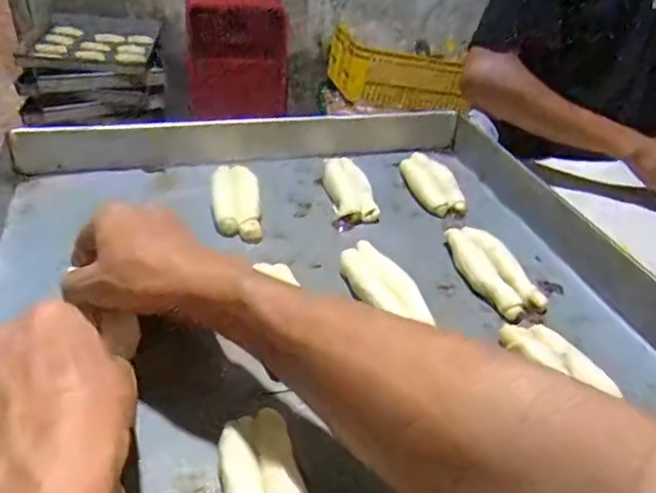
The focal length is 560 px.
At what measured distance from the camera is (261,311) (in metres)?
0.271

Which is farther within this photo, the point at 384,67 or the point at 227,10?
the point at 227,10

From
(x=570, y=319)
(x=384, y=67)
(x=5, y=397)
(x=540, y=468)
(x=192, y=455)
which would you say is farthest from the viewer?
(x=384, y=67)

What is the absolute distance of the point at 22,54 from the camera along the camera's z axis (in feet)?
6.556

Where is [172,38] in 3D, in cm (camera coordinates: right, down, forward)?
(-67.5, -89.7, 243.9)

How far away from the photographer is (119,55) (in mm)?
2026

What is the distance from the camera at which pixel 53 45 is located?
2042 millimetres

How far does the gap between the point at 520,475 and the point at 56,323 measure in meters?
0.211

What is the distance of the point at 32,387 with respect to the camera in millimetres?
233

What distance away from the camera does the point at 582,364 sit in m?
0.365

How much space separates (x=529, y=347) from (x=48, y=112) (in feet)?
6.318

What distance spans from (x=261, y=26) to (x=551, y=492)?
2.534 metres

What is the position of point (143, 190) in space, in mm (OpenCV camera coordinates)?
(-171, -52, 524)

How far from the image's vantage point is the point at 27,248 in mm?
473

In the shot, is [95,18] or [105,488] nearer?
[105,488]

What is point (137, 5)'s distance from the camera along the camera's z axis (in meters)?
2.399

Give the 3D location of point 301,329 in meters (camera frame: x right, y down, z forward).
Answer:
(-0.012, 0.038, 0.259)

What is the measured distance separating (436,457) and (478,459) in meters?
0.017

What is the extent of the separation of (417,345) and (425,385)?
0.059ft

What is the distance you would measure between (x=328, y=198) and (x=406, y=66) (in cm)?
170.4

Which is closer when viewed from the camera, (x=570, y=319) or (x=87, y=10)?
(x=570, y=319)

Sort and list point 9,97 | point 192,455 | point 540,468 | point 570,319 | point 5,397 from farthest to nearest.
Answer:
point 9,97, point 570,319, point 192,455, point 5,397, point 540,468

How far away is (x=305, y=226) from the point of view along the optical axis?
508 millimetres
